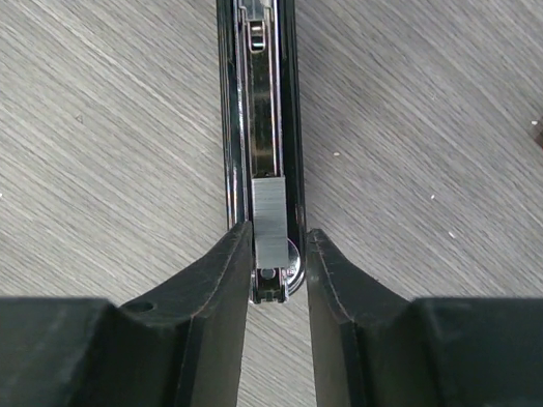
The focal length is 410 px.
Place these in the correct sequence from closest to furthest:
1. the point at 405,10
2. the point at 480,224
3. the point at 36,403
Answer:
the point at 36,403
the point at 405,10
the point at 480,224

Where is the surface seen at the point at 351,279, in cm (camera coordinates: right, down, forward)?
(1.9, 1.7, 9.4)

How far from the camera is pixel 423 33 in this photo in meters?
0.172

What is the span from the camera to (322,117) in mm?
180

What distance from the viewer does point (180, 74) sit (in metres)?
0.175

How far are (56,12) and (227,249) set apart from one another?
0.132 m

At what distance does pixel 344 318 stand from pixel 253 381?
0.533ft

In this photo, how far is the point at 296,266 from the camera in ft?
0.513

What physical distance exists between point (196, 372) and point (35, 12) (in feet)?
0.569

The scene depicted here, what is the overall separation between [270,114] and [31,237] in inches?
5.11

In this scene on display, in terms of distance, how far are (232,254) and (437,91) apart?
0.408 ft

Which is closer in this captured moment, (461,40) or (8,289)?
(461,40)

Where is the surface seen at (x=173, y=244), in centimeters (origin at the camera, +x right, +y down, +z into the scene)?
(-4.6, 1.9, 19.3)

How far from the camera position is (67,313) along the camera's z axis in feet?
0.113

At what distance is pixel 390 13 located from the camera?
0.557 feet

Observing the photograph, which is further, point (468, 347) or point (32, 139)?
point (32, 139)

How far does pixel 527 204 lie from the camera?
0.190 meters

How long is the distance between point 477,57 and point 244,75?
0.352 feet

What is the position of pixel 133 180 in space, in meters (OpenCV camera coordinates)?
(-0.063, -0.010, 0.186)

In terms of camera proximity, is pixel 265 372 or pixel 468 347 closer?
pixel 468 347

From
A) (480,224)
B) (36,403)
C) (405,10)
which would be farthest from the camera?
(480,224)

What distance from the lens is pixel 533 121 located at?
0.593 feet

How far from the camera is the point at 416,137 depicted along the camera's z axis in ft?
0.597
